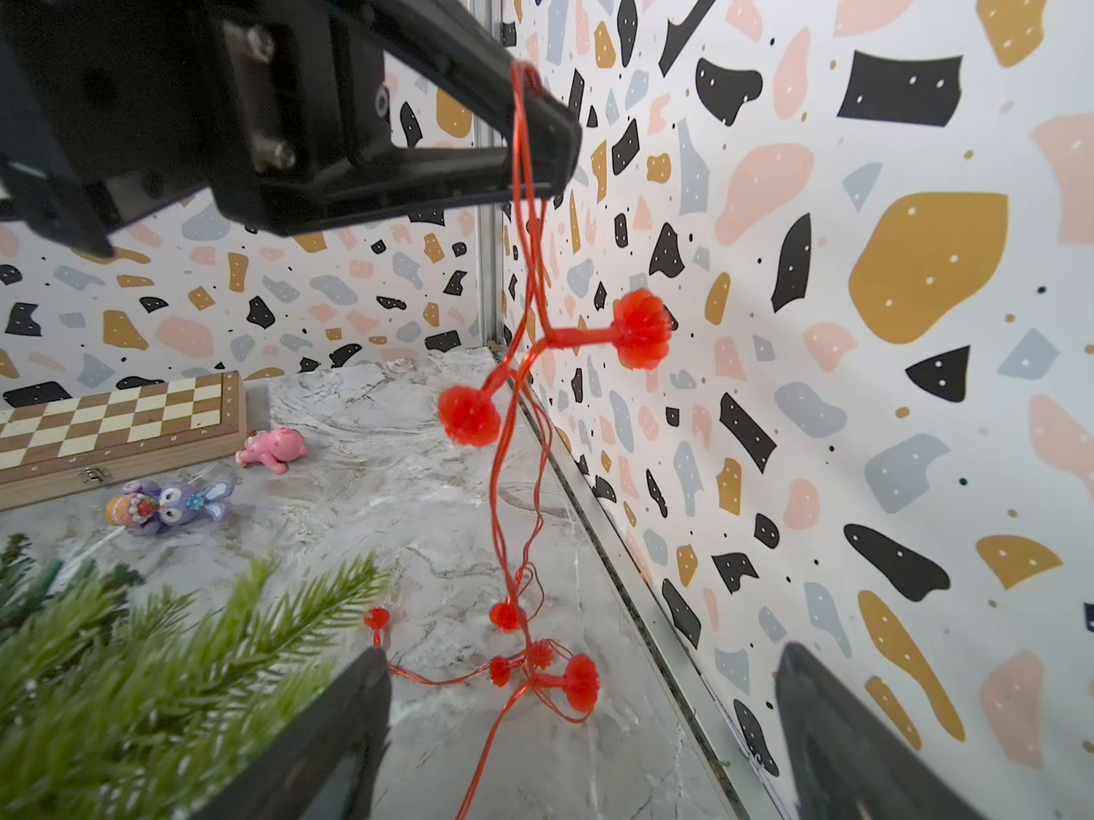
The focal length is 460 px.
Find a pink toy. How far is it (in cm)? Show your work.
Location: (272, 450)
Endpoints: (247, 442), (302, 455)
Size in pixels = √((302 - 247)² + (455 - 442)²) = 57 px
Real size ≈ 5.8 cm
Distance = focal length · real size / size in pixels = 460 · 5.8 / 57 = 46.8 cm
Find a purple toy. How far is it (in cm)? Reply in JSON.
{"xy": [167, 504], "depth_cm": 41.7}
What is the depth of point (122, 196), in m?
0.091
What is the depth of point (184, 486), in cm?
42.9
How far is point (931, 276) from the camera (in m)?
0.198
